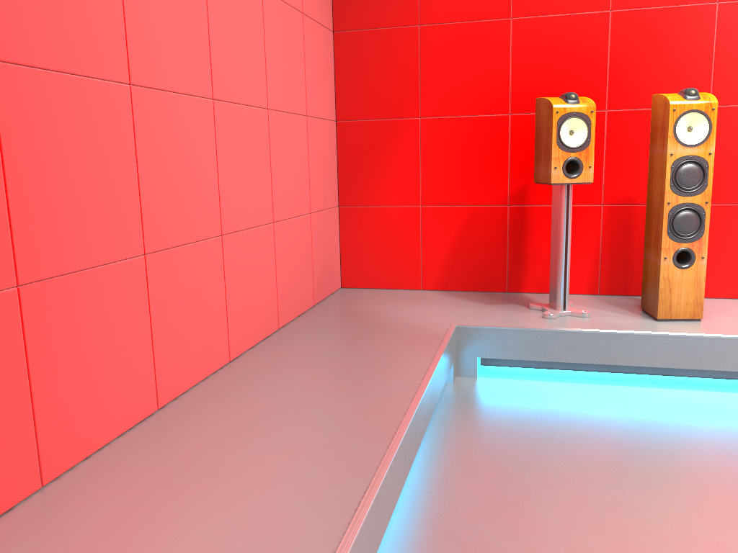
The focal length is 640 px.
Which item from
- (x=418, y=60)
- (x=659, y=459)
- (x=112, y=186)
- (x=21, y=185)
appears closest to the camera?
(x=21, y=185)

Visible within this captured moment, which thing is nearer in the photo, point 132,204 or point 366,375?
point 132,204

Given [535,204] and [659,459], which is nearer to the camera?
[659,459]

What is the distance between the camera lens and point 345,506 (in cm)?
144

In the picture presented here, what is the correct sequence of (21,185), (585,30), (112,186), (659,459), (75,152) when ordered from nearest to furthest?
1. (21,185)
2. (75,152)
3. (112,186)
4. (659,459)
5. (585,30)

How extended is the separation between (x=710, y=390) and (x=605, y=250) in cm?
99

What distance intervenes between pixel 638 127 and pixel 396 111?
1.31m

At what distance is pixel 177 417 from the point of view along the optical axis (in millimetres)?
1975

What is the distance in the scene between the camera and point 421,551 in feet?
5.52

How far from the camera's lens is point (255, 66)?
2.67 meters

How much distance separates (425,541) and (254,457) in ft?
1.69

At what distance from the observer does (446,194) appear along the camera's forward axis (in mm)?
3670

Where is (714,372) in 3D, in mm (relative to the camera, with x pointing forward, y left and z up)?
(2925, -1581, -440)

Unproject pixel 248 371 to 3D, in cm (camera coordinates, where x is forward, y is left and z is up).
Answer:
(240, 45, -36)

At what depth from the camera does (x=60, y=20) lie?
1577 mm

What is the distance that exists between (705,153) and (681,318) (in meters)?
0.75

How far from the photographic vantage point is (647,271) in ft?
10.1

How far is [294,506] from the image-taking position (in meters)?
1.45

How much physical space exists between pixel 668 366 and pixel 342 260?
191 cm

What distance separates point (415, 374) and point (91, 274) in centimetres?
116

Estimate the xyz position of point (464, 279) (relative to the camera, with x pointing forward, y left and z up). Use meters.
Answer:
(3.73, -0.56, -0.01)

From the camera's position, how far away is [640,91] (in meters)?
3.32

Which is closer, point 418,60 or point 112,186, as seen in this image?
point 112,186
